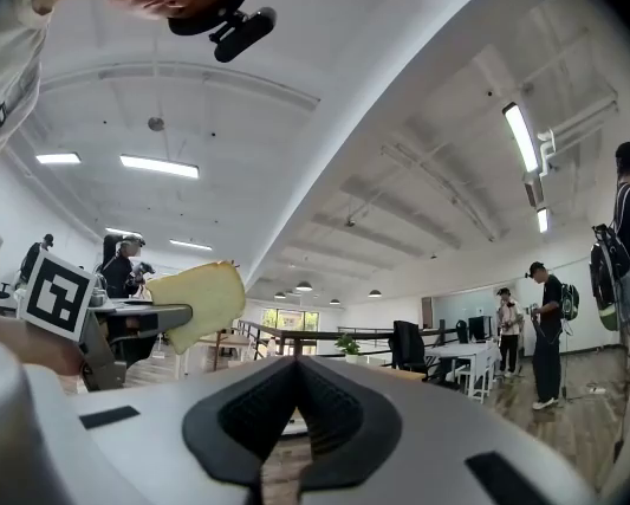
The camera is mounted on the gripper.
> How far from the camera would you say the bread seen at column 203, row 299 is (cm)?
20.9 cm or so.
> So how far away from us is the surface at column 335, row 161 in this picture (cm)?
It's 119.2 cm away.
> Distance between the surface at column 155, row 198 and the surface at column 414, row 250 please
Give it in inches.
Approximately 320.3 in.
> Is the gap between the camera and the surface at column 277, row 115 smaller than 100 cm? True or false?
False
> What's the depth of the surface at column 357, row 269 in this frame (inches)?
The surface at column 357, row 269 sits about 302.6 in away.
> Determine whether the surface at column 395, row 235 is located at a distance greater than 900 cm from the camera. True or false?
False
